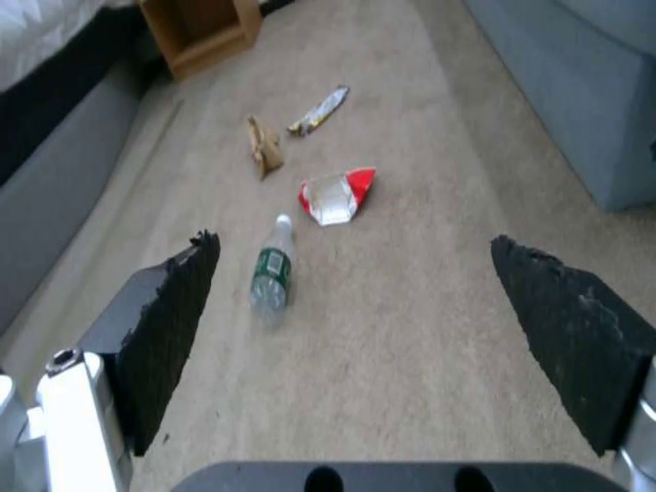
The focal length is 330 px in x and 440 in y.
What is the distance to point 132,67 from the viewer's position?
60.54 inches

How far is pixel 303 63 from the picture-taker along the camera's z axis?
3.849 feet

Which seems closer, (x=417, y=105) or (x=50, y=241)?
(x=417, y=105)

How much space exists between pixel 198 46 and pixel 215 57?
0.306 ft

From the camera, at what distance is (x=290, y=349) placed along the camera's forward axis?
52.5 cm

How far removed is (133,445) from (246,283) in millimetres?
584

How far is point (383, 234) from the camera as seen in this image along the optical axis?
597 millimetres

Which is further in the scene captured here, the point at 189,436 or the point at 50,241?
the point at 50,241

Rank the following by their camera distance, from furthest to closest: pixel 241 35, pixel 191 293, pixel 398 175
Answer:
pixel 241 35, pixel 398 175, pixel 191 293

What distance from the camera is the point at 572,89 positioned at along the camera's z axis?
1.589 ft

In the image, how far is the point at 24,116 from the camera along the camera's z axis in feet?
3.072

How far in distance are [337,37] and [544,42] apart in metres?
0.800

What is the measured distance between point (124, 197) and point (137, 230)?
0.672ft

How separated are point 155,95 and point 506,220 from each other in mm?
1576

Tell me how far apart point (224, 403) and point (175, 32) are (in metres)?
1.530

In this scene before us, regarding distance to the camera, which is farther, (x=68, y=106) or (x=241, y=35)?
(x=241, y=35)

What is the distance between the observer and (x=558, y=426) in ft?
1.176

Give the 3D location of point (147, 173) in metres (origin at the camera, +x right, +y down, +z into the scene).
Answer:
(-0.597, -0.182, 1.089)

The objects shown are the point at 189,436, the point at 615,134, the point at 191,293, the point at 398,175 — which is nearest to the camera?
the point at 191,293

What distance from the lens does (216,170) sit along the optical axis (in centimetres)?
94.1

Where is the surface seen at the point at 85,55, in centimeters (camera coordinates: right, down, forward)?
(-86.3, -50.9, 116.9)

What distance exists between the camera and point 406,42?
3.270 feet

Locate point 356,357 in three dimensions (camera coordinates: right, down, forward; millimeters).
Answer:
(39, 120, 481)
